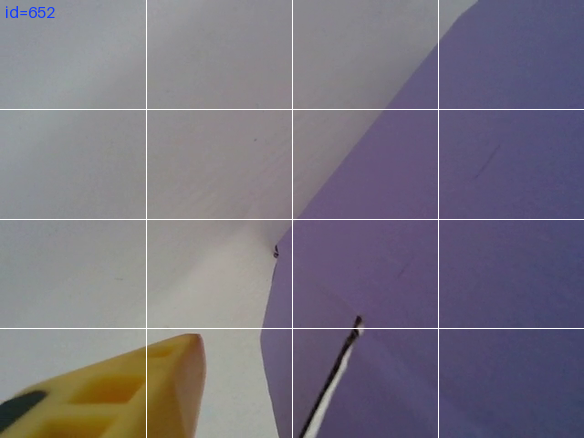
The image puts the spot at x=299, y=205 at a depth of 201 mm.
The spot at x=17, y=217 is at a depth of 189 mm.
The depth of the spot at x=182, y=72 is 197 mm.
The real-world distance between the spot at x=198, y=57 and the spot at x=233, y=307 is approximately 140 mm.
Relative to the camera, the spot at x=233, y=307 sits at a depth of 197 mm.
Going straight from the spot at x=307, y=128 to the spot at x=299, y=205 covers 44 mm.
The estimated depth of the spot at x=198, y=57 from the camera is 198 mm.
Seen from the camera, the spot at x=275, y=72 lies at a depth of 201 mm.
